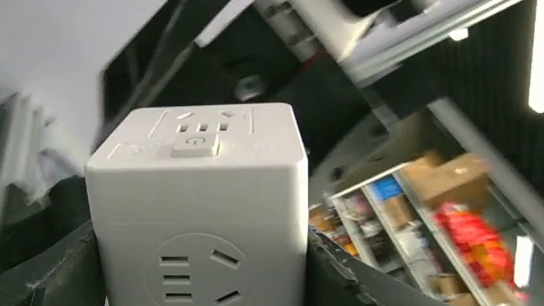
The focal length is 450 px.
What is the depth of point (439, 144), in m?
4.247
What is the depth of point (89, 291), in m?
0.116
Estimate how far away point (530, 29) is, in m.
2.991
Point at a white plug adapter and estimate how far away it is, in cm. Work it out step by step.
Pixel: (199, 190)
Opposite edges: (92, 222), (307, 222)
Span in the image = 307 - 92 = 215 px
Real span ~ 5.7 cm
Depth = focal length * real span / span in the image = 450 * 5.7 / 215 = 11.9 cm
